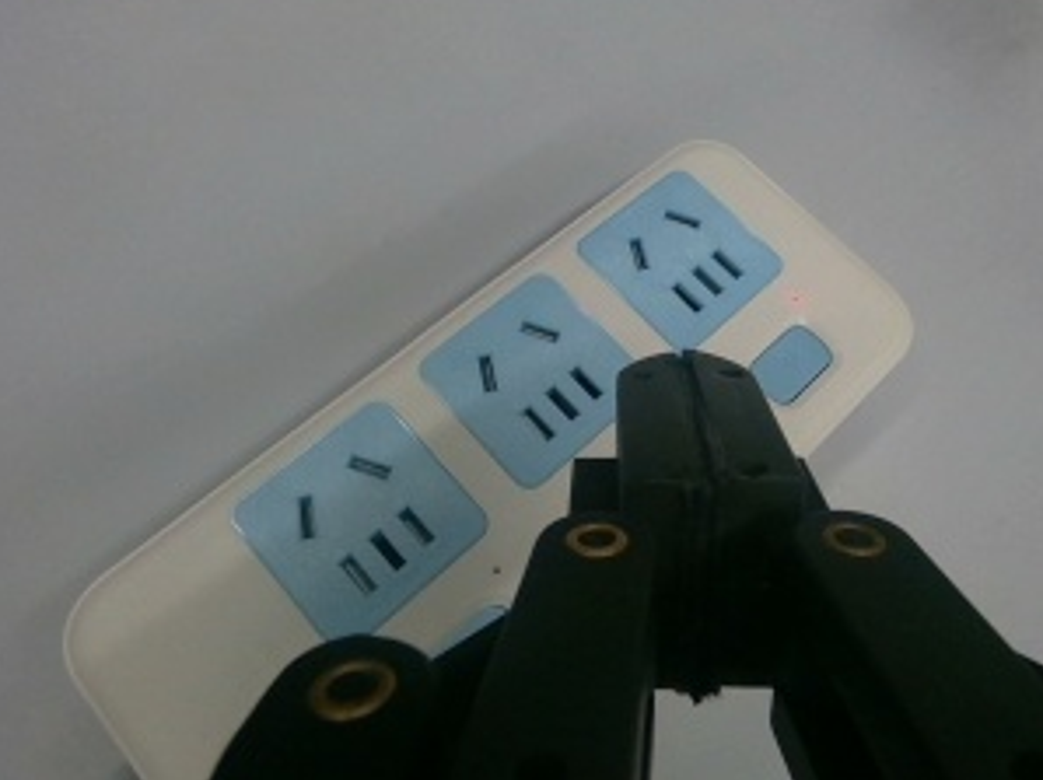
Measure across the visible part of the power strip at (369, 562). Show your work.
True size ~ 16.5 cm
Opposite edges: (117, 741), (831, 236)
Size in the image = sqrt((831 - 117)**2 + (741 - 236)**2) = 875 px
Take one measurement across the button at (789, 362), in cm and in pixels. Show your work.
True size ~ 1.2 cm
Opposite edges: (771, 344), (811, 384)
Size in the image = sqrt((811 - 771)**2 + (384 - 344)**2) = 57 px
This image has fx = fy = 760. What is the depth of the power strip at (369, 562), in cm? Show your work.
Depth = focal length * true size / size in the image = 760 * 16.5 / 875 = 14.3 cm
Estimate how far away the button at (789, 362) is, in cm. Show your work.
Depth = focal length * true size / size in the image = 760 * 1.2 / 57 = 16.0 cm
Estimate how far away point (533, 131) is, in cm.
20.8
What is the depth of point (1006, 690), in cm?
5.2
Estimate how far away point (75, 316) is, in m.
0.175
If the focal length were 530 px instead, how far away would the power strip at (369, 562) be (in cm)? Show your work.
Depth = focal length * true size / size in the image = 530 * 16.5 / 875 = 10.0 cm
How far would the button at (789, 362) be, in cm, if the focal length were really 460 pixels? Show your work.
Depth = focal length * true size / size in the image = 460 * 1.2 / 57 = 9.7 cm
